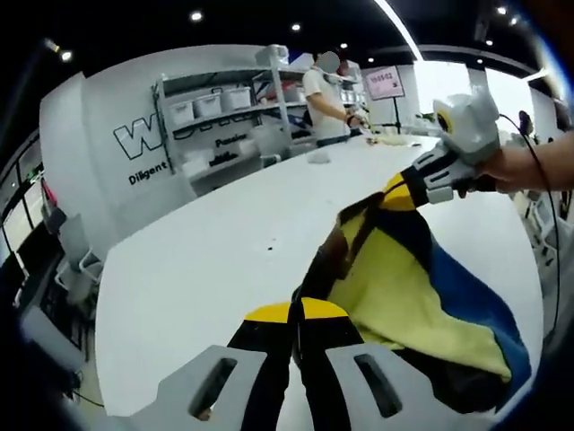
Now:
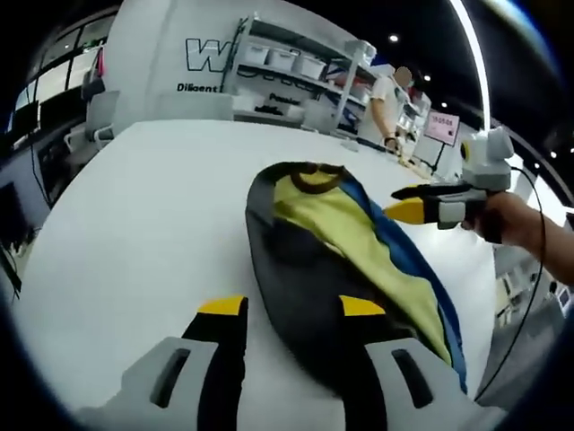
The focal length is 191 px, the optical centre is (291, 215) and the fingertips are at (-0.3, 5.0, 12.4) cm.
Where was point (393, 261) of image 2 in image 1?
[445, 309]
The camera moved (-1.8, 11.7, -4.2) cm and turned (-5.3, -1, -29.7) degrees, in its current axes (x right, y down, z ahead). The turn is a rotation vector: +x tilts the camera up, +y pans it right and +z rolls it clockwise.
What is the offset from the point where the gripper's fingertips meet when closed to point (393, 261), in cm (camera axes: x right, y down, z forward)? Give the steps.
Same point in image 1: (445, 309)
Lens distortion: too large to triangulate
Depth by eye ≈ 22.5 cm
Right of the camera ≈ 13.7 cm
Down from the camera ≈ 6.2 cm
From the fingertips = (right, down, depth) - fingertips = (13.7, 6.2, 22.5) - (-0.3, 5.0, 12.4) = (14.0, 1.2, 10.1) cm
If I closed now, would that point be between the fingertips? no
